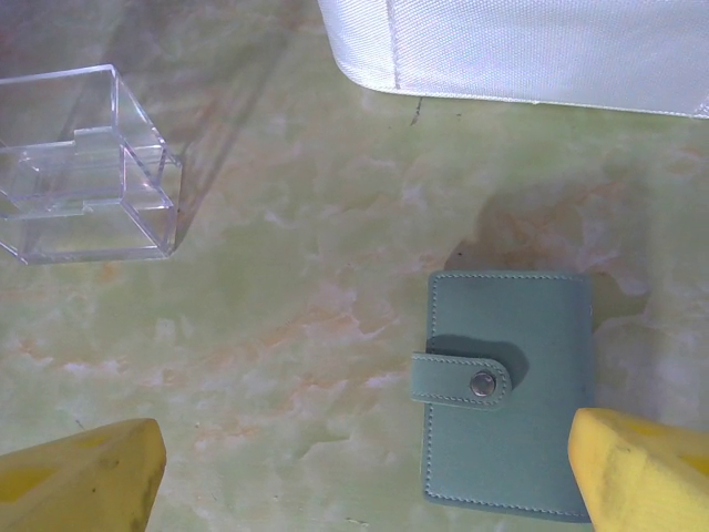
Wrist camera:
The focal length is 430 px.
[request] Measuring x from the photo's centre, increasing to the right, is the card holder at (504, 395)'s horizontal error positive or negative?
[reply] positive
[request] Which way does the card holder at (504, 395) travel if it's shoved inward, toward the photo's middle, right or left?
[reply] left
